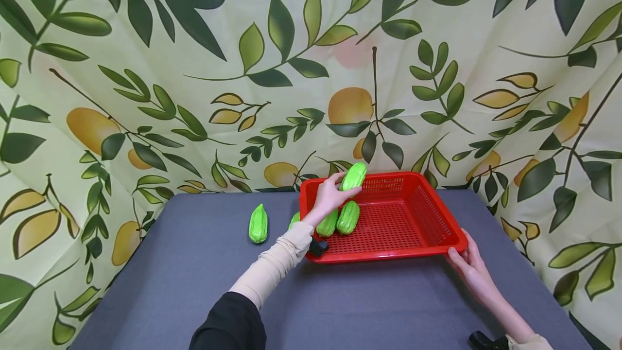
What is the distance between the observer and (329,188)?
494 millimetres

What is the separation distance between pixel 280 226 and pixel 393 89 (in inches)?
19.26

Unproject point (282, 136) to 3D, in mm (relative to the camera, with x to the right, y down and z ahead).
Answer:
(-71, -114, 587)

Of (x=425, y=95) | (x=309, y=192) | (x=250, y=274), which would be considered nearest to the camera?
(x=250, y=274)

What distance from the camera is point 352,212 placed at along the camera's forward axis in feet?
2.03

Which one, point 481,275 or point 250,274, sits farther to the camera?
point 481,275

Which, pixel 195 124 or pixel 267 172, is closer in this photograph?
pixel 195 124

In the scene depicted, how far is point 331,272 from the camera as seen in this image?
0.55 metres

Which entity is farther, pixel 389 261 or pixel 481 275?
pixel 389 261

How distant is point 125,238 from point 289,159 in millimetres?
458

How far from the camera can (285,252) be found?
1.280ft

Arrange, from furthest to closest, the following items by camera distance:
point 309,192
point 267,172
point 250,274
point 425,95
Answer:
point 267,172
point 309,192
point 425,95
point 250,274

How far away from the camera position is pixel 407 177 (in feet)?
2.13

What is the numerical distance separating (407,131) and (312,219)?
1.197 ft

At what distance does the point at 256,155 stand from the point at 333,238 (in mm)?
333

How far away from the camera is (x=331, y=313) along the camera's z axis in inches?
18.57

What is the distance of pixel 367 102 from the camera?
493mm

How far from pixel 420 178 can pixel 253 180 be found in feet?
1.64

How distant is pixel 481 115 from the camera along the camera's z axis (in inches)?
20.54

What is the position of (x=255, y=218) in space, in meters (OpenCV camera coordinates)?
(-0.149, 0.132, 0.626)

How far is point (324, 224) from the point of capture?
591 millimetres

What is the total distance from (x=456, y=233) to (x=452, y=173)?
0.793ft

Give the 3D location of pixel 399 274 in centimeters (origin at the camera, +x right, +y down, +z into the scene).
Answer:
(21.3, 25.8, 53.0)
